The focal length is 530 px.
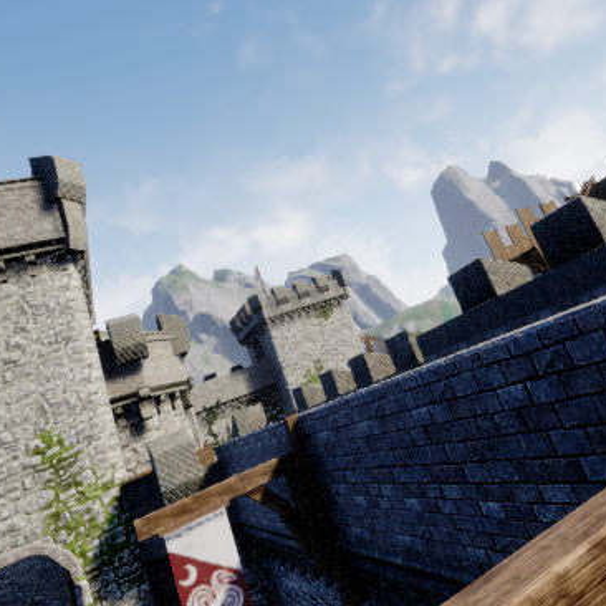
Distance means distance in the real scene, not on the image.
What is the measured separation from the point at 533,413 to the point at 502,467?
0.99 metres

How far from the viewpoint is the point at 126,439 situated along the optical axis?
82.0ft

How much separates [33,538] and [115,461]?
3024 mm

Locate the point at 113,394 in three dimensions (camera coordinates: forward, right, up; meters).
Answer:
(24.86, -8.09, -3.73)

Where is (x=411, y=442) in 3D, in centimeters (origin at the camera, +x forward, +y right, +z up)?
(754, 153, -186)

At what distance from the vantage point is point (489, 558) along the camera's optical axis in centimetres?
661

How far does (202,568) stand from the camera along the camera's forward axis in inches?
406

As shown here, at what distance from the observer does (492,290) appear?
1124 cm

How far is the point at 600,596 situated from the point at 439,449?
5.32 meters

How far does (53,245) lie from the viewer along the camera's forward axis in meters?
21.3

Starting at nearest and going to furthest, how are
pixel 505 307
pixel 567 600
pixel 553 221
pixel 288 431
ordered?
pixel 567 600 → pixel 553 221 → pixel 505 307 → pixel 288 431

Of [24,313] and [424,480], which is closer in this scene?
[424,480]

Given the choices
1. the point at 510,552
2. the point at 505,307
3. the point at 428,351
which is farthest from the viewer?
the point at 428,351

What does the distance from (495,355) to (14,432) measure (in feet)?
61.1

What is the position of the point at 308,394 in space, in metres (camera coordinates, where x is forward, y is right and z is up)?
(24.06, 0.39, -3.80)

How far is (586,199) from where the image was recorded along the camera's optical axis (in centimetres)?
859

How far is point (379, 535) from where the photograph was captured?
935 centimetres

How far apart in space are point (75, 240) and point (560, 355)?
20.4m

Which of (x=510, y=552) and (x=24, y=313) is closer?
(x=510, y=552)

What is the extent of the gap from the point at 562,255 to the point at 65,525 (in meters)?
17.8

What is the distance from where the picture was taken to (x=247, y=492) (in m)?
11.2

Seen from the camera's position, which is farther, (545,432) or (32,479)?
(32,479)

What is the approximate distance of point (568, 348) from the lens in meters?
4.54
